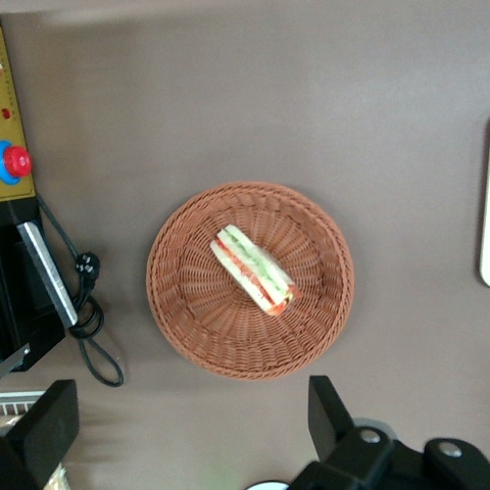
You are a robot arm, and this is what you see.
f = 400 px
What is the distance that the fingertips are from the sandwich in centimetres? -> Approx. 36.3 centimetres
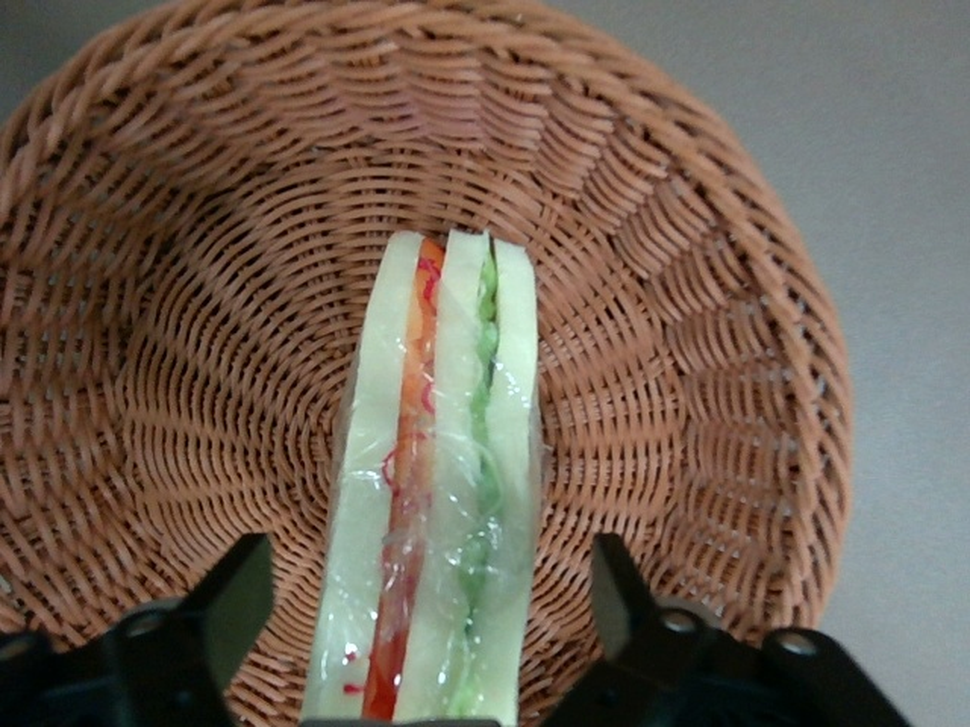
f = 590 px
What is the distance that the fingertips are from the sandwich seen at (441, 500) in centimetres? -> Approx. 2.5 centimetres
